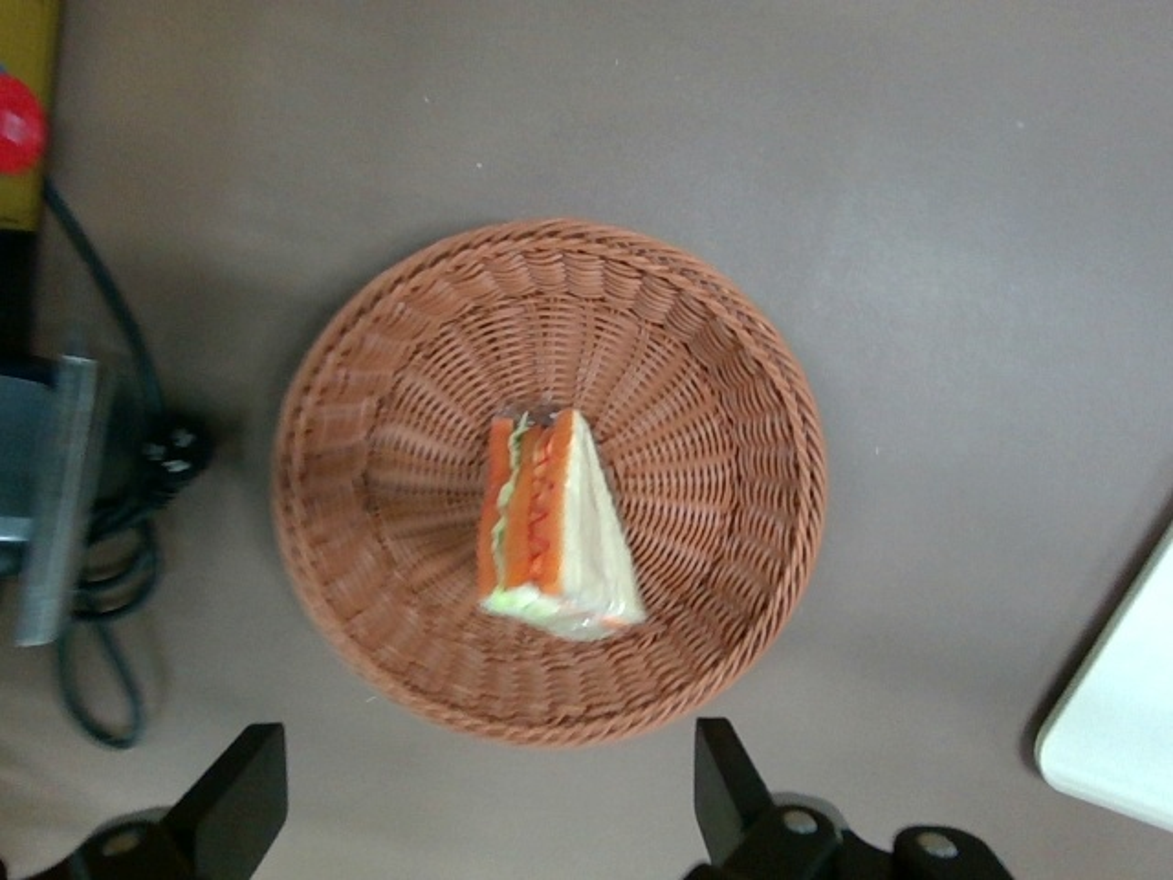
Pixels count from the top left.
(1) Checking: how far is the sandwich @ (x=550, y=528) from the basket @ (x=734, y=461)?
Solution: The estimated distance from the basket @ (x=734, y=461) to the sandwich @ (x=550, y=528) is 14.4cm.
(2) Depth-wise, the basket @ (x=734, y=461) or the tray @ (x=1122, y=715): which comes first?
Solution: When the basket @ (x=734, y=461) and the tray @ (x=1122, y=715) are compared by distance to the camera, the closer is the basket.
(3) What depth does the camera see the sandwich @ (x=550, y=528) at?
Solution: Looking through the camera, the sandwich @ (x=550, y=528) is about 32.3cm away.
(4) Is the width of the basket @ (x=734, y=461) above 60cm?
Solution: no
